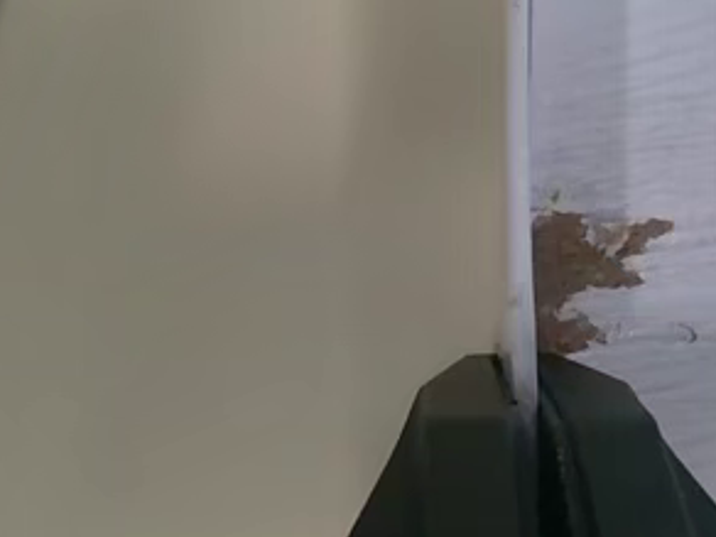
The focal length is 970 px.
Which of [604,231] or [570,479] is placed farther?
[604,231]

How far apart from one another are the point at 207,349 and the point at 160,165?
0.024 meters

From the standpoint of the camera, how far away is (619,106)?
0.108m

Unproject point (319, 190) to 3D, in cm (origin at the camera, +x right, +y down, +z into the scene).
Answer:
(-0.4, -1.0, 12.1)

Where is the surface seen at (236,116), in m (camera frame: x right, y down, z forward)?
(-0.015, -0.019, 0.124)

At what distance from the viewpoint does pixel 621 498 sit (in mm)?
67

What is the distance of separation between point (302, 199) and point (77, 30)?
0.119ft

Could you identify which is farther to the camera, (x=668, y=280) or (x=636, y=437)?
(x=668, y=280)

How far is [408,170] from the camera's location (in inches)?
4.73

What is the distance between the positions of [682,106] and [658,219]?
0.014m

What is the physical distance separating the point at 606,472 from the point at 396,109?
2.50 inches

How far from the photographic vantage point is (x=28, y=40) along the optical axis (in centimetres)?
12.7

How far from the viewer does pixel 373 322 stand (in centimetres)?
11.8

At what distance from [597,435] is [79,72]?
84mm

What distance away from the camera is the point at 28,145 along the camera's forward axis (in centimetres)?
12.5

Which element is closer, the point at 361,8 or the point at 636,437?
the point at 636,437

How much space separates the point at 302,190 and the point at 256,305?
0.015m

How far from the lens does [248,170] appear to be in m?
0.123

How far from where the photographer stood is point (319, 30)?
12.4cm

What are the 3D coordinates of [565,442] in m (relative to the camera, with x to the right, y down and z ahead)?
(0.016, 0.013, 0.073)

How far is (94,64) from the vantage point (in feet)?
0.414
